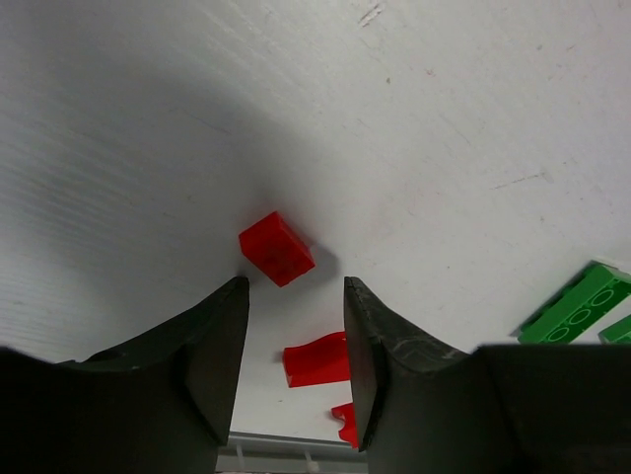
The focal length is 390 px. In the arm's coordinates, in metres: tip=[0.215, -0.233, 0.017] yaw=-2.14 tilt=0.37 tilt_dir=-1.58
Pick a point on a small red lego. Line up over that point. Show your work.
Small red lego: at (270, 244)
Spot straight below the gripper: (294, 284)
Gap right in the picture ≈ -0.008 m
Gap up in the picture ≈ 0.024 m
Picture right, in the arm's axes = (cos(yaw), sin(yaw)) = (cos(-2.14), sin(-2.14)) = (-0.539, -0.842)
Picture up, in the arm's axes = (-sin(yaw), cos(yaw)) = (0.842, -0.539)
Move = gap right × picture right + gap up × picture up = -0.008 × (-0.539, -0.842) + 0.024 × (0.842, -0.539) = (0.025, -0.006) m
New position = tip + move = (0.215, -0.233) + (0.025, -0.006) = (0.240, -0.239) m
Length of the move = √(0.025² + (-0.006)²) = 0.026 m
Lined up before the move (within 0.02 m)? 0.026 ≥ 0.02, so no
